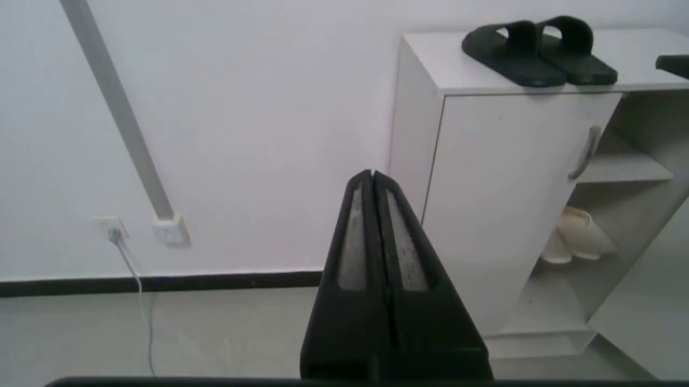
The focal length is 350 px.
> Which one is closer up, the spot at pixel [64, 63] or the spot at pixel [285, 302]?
the spot at pixel [64, 63]
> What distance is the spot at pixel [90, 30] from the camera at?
0.575 metres
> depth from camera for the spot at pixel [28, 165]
0.720 metres
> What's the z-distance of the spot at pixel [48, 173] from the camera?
0.734 metres
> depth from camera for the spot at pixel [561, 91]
0.419 metres
